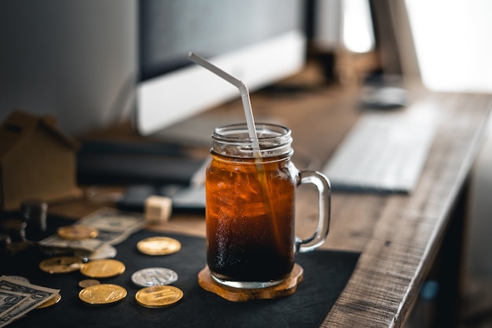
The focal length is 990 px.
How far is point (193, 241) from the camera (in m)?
0.937
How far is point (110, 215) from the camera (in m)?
1.000
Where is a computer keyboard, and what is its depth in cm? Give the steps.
Position in the image: (383, 152)
Edge pixels: (330, 181), (435, 123)
Size in pixels = sqrt((435 - 330)^2 + (181 - 123)^2) = 120 px
Physical size ≈ 15.2 cm
Distance from the camera = focal length * physical size / size in pixels = 990 * 15.2 / 120 = 125.4 cm
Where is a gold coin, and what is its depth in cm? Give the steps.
Position in the image: (159, 296)
Edge pixels: (135, 298), (182, 294)
Size in pixels = sqrt((182 - 135)^2 + (298 - 294)^2) = 47 px
Physical size ≈ 3.9 cm
Distance from the camera = focal length * physical size / size in pixels = 990 * 3.9 / 47 = 82.1 cm
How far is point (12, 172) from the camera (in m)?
1.000
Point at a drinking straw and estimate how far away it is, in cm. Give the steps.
Position in the image: (249, 130)
Edge pixels: (191, 51), (280, 245)
Size in pixels = sqrt((280 - 191)^2 + (245 - 51)^2) = 213 px
Physical size ≈ 17.1 cm
Distance from the camera = focal length * physical size / size in pixels = 990 * 17.1 / 213 = 79.5 cm
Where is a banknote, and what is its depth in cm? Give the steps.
Position in the image: (105, 229)
Edge pixels: (41, 245), (143, 218)
Size in pixels = sqrt((143 - 41)^2 + (245 - 218)^2) = 106 px
Physical size ≈ 10.3 cm
Distance from the camera = focal length * physical size / size in pixels = 990 * 10.3 / 106 = 96.2 cm
